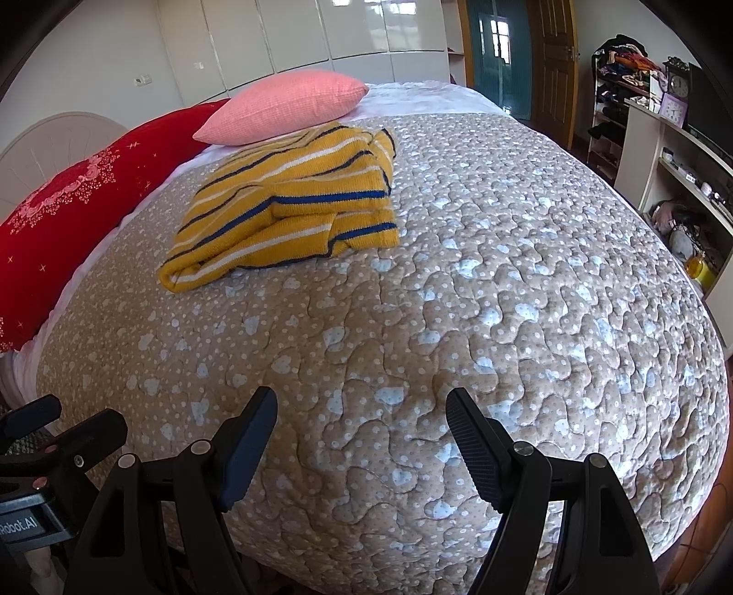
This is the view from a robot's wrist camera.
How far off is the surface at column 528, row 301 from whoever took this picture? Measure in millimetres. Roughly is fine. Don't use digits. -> one hundred forty-six millimetres
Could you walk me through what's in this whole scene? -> A robot gripper with two black fingers is held over a bed covered by a brown and pale quilted spread. A folded yellow cloth with navy and white stripes lies on the bed near a pink pillow and a red patterned one. In the background there are pale panels, an open wooden door and cluttered shelves.
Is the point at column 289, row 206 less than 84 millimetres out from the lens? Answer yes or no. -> no
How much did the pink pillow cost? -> Can't tell from the photo.
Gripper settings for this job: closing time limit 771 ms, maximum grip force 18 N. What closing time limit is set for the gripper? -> 771 ms
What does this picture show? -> It shows a bedroom seen from behind a black two-fingered gripper, with a striped yellow cloth and pillows on a quilted bed.
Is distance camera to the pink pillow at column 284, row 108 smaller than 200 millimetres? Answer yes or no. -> no
